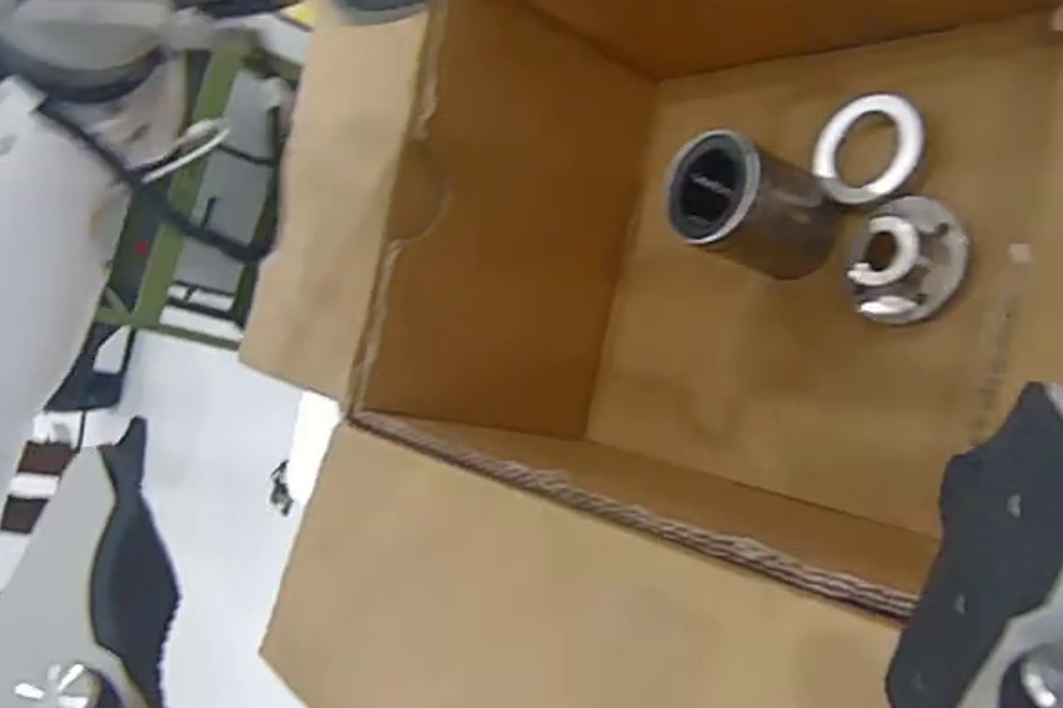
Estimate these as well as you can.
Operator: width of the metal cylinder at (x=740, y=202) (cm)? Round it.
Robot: 5
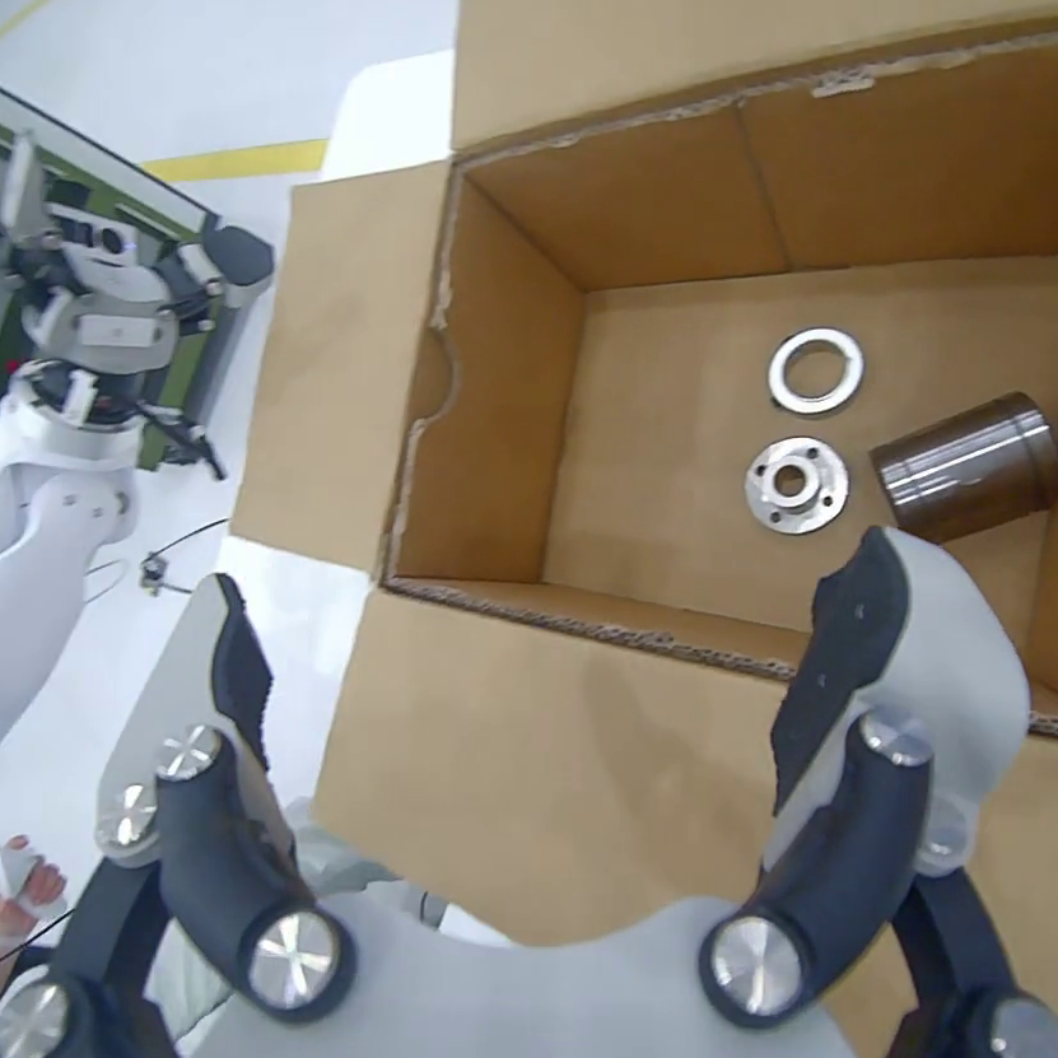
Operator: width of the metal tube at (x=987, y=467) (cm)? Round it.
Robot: 7
